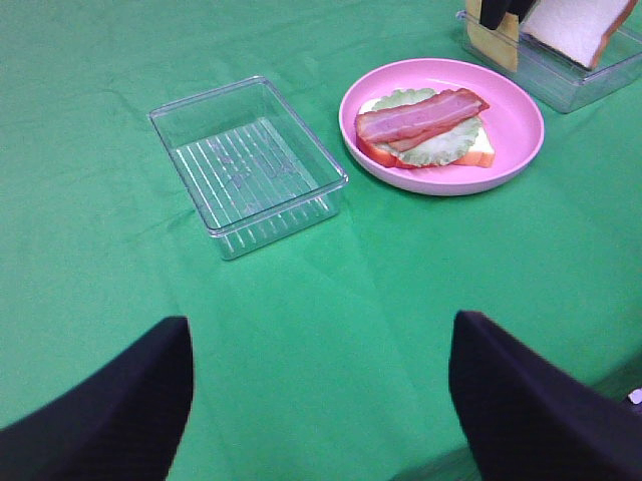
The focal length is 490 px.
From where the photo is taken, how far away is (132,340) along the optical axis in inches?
15.55

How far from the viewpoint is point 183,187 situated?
19.87 inches

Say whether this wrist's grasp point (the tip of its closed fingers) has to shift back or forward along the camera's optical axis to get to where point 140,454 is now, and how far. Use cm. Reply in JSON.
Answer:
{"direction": "back", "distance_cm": 3.1}

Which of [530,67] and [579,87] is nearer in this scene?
[579,87]

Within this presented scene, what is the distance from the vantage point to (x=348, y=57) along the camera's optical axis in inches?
25.90

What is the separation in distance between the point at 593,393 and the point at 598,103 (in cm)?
59.2

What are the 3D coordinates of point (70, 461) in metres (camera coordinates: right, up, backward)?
(-0.032, -0.031, -0.064)

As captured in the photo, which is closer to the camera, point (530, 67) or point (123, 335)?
point (123, 335)

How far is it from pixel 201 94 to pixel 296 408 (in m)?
0.336

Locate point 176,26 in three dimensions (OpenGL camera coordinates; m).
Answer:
(-0.207, 0.278, -0.721)

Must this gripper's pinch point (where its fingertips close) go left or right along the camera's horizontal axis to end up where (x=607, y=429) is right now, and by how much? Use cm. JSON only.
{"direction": "right", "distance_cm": 4.1}

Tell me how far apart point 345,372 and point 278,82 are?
1.271 feet

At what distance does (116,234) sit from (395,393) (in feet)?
0.949

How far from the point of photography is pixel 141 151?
21.40 inches

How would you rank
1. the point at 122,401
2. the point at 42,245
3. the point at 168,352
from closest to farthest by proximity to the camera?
the point at 122,401
the point at 168,352
the point at 42,245

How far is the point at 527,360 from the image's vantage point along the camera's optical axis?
0.093 m

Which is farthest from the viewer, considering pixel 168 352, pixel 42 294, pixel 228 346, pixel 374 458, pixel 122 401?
pixel 42 294

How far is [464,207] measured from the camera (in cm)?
47.8

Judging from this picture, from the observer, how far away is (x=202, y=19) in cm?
73.3

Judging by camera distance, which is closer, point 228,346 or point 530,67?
point 228,346

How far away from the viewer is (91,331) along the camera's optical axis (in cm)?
40.1

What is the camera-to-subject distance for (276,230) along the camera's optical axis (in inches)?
17.40

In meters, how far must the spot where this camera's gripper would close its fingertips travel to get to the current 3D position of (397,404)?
0.263

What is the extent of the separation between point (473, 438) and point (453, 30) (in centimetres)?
68.3

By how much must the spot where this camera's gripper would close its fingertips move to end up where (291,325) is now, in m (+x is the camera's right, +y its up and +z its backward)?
(-0.022, -0.055, -0.279)

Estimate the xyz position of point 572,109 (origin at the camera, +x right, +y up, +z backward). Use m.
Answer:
(0.288, 0.124, -0.568)

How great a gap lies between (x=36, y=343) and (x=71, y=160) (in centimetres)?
21.8
